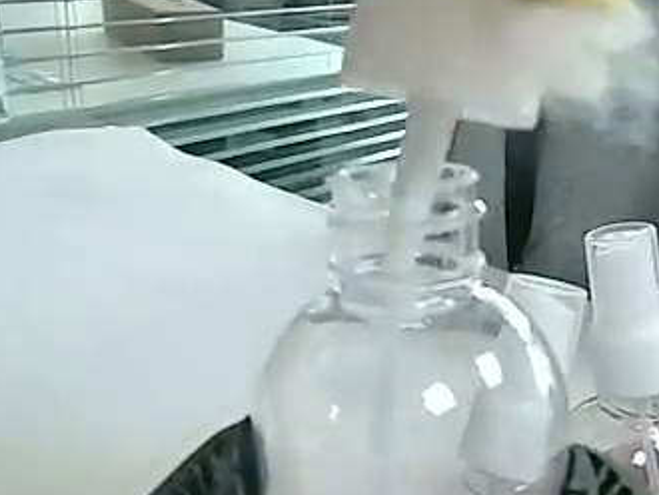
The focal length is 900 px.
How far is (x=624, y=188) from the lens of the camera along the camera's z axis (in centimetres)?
48.5

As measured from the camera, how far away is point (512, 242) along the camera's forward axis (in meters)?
0.565

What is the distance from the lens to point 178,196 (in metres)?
0.621

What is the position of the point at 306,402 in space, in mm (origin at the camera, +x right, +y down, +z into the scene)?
(-3, 21, 120)

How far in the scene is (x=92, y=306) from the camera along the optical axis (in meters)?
0.474

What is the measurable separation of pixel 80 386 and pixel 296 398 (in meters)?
0.306

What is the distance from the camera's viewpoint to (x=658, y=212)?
47.5 centimetres

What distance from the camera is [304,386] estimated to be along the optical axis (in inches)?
4.75

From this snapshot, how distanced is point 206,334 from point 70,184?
0.219 m

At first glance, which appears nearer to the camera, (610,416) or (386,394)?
(386,394)

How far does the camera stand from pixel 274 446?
12.4cm

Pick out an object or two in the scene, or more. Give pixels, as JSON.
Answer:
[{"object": "round clear plastic bottle", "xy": [396, 426]}]

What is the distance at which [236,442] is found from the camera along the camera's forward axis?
12.8cm

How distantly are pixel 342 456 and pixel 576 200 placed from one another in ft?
1.390

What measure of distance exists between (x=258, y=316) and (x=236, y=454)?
35.2 cm

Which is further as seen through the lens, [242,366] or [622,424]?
[242,366]

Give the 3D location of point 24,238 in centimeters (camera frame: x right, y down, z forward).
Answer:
(-17.3, -0.4, 54.2)

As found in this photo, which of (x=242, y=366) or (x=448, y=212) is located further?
(x=242, y=366)
